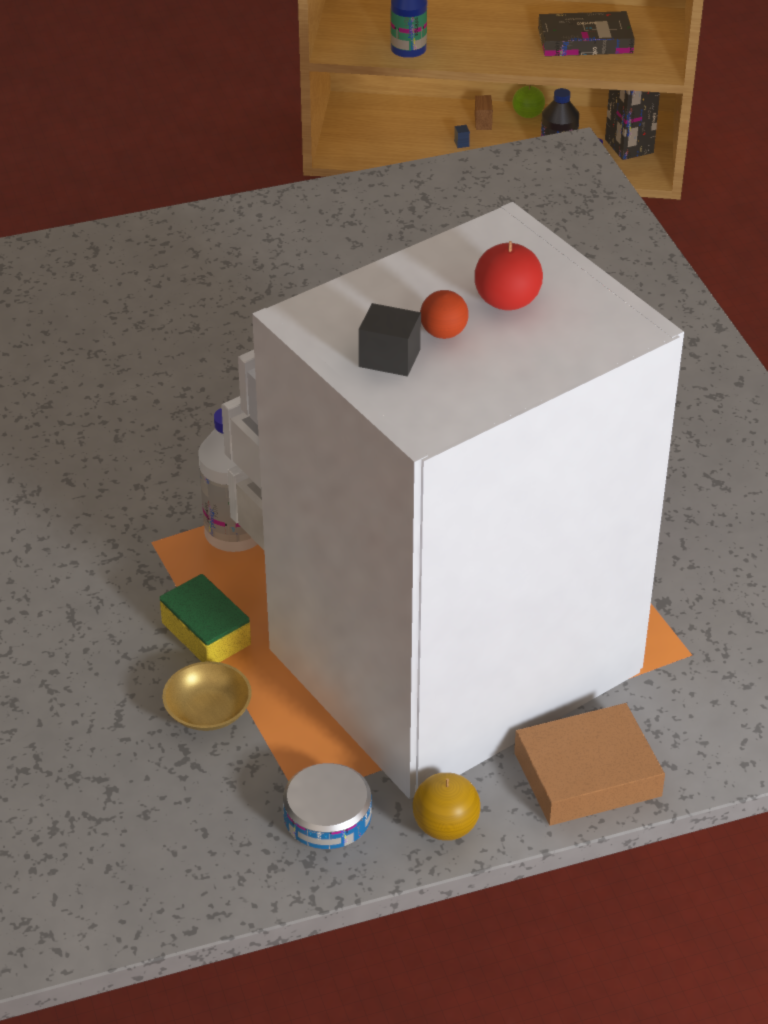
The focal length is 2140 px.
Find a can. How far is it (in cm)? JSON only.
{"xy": [327, 806], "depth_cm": 204.5}
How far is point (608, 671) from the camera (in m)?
2.18
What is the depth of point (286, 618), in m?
2.17
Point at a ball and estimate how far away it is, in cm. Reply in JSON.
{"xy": [444, 314], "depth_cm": 188.2}
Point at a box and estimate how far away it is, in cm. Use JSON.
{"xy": [588, 763], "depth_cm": 208.4}
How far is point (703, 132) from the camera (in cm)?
407.6
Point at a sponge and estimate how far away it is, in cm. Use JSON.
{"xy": [205, 620], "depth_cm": 221.7}
